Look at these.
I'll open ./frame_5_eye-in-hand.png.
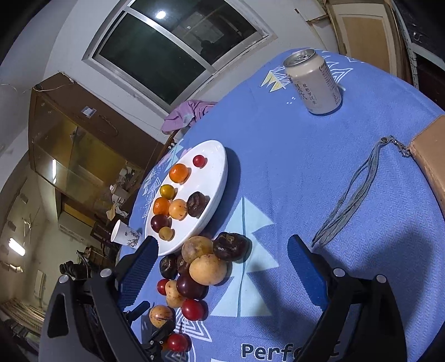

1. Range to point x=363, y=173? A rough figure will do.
About 13 centimeters from the camera.
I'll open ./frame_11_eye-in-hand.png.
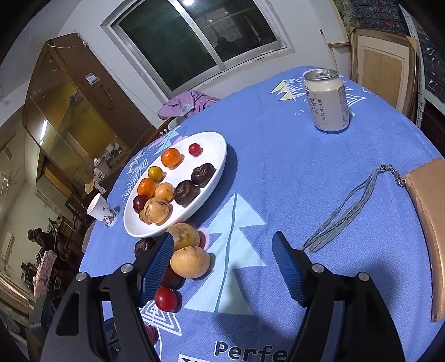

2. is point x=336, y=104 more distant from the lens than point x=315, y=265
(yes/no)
yes
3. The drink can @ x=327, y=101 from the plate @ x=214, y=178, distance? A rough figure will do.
About 20 centimeters, straight-line.
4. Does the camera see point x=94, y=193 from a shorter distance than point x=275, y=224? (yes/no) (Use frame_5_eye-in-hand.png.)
no
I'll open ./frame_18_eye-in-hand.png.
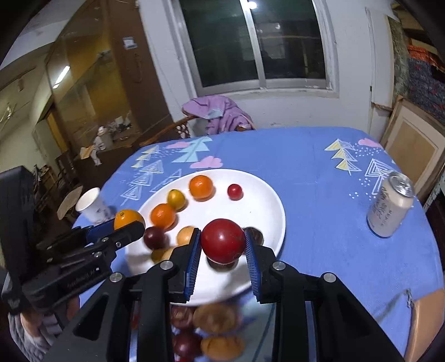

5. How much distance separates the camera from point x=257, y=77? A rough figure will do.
113 centimeters, roughly.
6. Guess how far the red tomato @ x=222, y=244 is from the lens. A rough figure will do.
11 centimeters from the camera.
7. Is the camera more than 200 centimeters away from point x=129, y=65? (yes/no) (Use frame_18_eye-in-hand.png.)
no
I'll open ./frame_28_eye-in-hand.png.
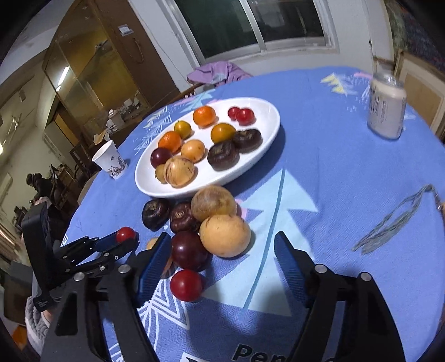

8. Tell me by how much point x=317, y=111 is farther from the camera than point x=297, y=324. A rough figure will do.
It's 16 centimeters farther away.
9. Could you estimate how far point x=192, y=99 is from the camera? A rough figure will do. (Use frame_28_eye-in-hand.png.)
Roughly 53 centimeters.
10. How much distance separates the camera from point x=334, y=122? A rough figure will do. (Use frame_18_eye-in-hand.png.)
Estimated at 104 centimeters.
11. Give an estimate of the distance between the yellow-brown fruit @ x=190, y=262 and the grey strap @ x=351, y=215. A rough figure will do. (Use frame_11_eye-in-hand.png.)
I'd say 18 centimeters.
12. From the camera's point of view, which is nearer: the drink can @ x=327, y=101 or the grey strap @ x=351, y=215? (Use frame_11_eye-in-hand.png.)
The grey strap, by the look of it.
